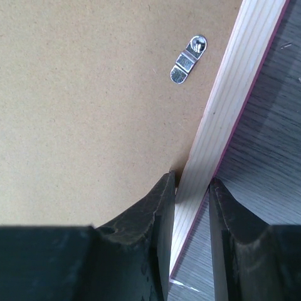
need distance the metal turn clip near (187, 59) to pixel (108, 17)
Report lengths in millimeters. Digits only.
47
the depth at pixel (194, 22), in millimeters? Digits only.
123
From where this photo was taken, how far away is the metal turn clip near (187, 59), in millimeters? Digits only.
131
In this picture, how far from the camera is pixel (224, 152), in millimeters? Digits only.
133
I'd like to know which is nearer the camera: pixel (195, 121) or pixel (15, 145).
pixel (195, 121)
